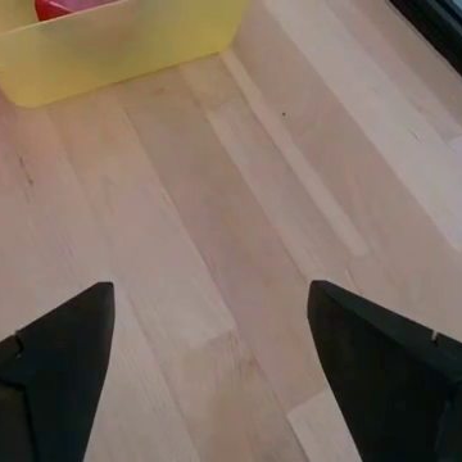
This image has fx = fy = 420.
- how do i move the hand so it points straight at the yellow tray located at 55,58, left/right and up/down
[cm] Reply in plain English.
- For the TCP to aim directly at the yellow tray located at 55,58, the required in-plane correction is 8.4 cm to the left and 6.4 cm up.
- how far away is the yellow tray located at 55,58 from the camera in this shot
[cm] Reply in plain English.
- In camera coordinates, the yellow tray located at 55,58 has a depth of 24.7 cm.
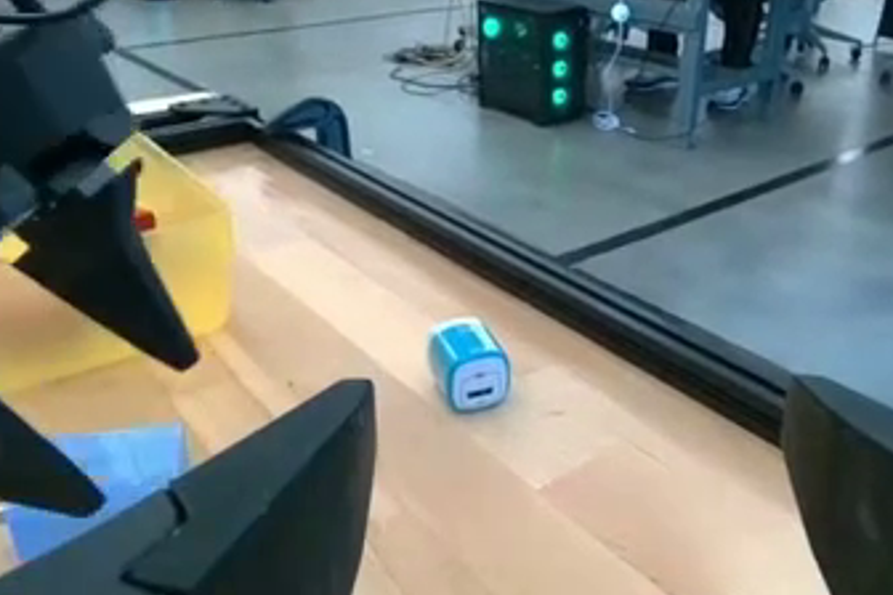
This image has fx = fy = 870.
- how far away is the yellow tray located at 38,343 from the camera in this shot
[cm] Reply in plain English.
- In camera coordinates, the yellow tray located at 38,343 has a depth of 39.8 cm.
